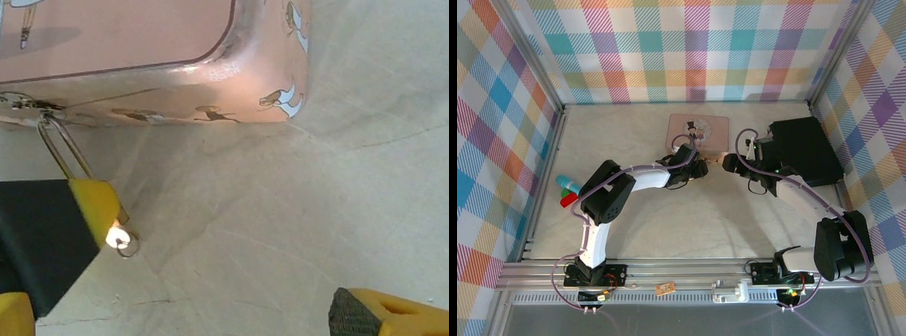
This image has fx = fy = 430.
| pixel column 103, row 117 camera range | 9.4 inches |
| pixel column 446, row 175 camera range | 7.3 inches |
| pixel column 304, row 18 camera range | 8.1 inches |
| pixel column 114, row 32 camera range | 6.4 inches |
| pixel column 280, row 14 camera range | 6.8 inches |
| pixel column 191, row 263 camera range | 9.0 inches |
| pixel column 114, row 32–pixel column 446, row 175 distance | 5.8 inches |
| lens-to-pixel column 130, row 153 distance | 10.1 inches |
